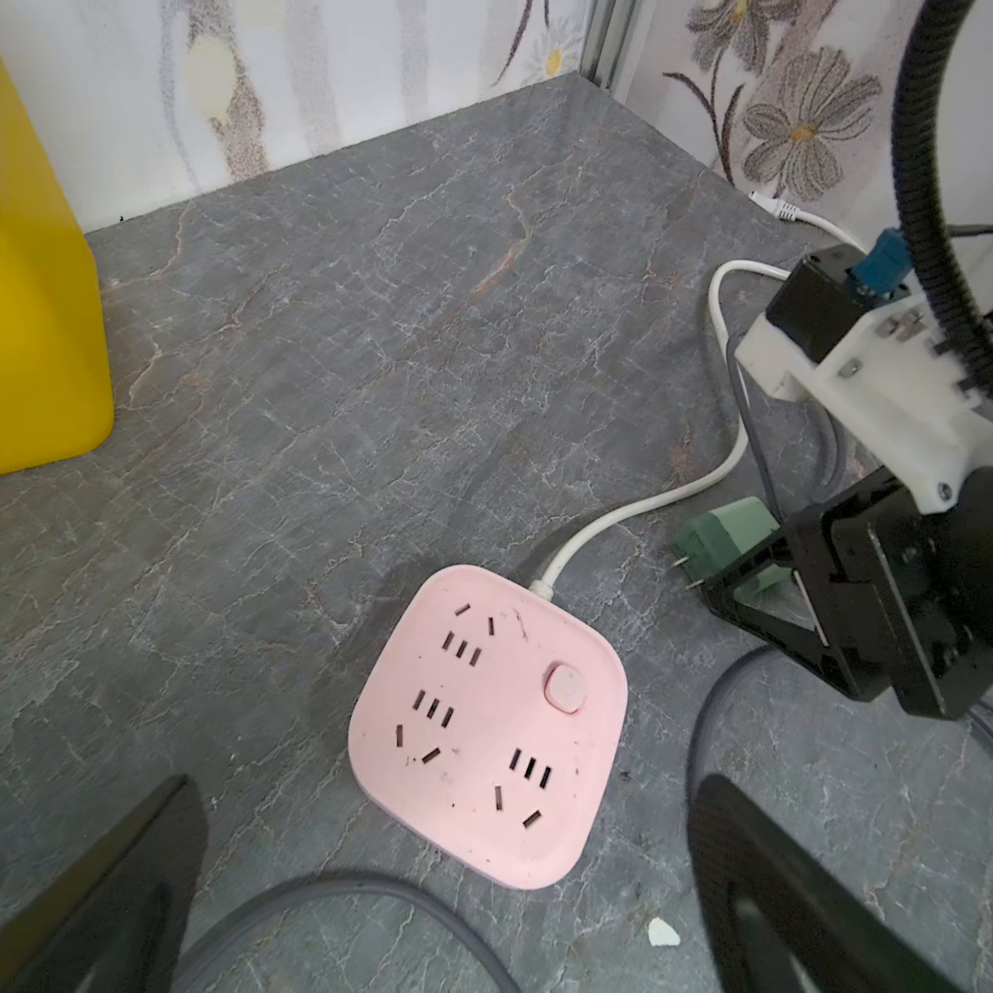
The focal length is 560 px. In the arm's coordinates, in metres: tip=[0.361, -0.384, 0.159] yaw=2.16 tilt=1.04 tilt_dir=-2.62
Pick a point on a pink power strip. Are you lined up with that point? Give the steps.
Pink power strip: at (493, 723)
Going straight down, the gripper lands at: (397, 841)
Offset right in the picture ≈ 0.034 m
Offset up in the picture ≈ 0.036 m
Picture right, in the arm's axes = (cos(yaw), sin(yaw)) = (cos(2.16), sin(2.16)) = (-0.556, 0.831)
Picture up, in the arm's axes = (-sin(yaw), cos(yaw)) = (-0.831, -0.556)
Move = offset right × picture right + offset up × picture up = 0.034 × (-0.556, 0.831) + 0.036 × (-0.831, -0.556) = (-0.049, 0.008) m
New position = tip + move = (0.361, -0.384) + (-0.049, 0.008) = (0.312, -0.376) m
Length of the move = √((-0.049)² + 0.008²) = 0.050 m
Lined up (within 0.02 m)? 0.050 ≥ 0.02, so no
